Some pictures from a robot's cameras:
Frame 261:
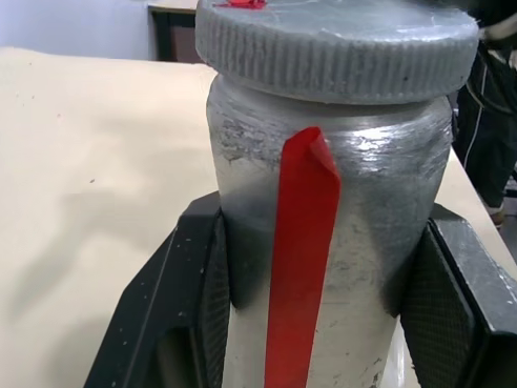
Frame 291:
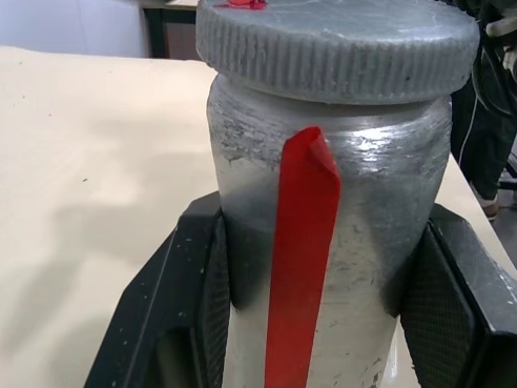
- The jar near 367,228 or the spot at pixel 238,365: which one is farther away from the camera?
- The spot at pixel 238,365.
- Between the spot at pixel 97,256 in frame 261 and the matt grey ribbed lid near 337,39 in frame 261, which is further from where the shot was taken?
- The spot at pixel 97,256 in frame 261.
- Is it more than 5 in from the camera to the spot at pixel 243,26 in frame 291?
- No.
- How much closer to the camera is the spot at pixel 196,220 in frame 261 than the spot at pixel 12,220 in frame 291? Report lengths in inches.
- 9.1 in.
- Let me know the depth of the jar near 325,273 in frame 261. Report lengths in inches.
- 2.7 in.
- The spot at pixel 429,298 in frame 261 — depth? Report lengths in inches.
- 2.8 in.
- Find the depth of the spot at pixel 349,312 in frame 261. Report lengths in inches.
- 3.0 in.
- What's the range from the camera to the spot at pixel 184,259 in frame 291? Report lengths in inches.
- 2.7 in.
